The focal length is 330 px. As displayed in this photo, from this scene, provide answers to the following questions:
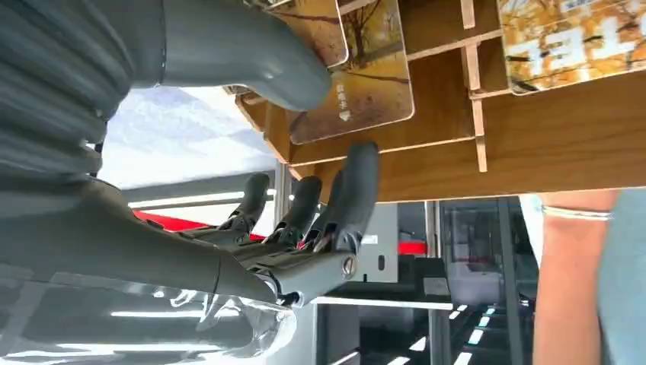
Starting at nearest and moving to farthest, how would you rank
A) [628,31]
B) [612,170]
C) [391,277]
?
[628,31], [612,170], [391,277]

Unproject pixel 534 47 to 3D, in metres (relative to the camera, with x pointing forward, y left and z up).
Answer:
(0.092, -0.059, 0.039)

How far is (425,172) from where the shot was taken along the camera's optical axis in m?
0.176

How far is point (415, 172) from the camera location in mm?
178

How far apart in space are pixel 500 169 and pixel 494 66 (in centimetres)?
6.0

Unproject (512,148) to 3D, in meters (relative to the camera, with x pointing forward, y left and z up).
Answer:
(0.161, -0.093, 0.018)

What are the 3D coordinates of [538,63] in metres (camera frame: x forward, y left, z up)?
(0.092, -0.061, 0.034)

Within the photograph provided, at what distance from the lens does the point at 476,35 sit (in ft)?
0.339

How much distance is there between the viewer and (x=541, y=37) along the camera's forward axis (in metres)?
0.090

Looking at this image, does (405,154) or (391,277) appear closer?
(405,154)

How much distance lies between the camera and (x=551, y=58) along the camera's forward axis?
90 mm

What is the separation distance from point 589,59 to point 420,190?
99 millimetres

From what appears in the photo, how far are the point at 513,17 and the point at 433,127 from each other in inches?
2.29

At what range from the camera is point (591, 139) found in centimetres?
14.8

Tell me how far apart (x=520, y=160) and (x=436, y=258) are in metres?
1.217

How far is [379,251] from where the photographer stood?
106.0cm

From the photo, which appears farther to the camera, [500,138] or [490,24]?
[500,138]

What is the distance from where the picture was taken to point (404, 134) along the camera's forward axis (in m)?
0.152

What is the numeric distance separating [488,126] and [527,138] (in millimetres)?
19

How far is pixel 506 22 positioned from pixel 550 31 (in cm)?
1.2

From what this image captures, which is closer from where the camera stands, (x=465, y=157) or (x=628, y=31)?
(x=628, y=31)

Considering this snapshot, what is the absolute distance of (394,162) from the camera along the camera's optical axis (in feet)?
0.605

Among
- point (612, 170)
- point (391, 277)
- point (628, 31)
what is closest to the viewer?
point (628, 31)
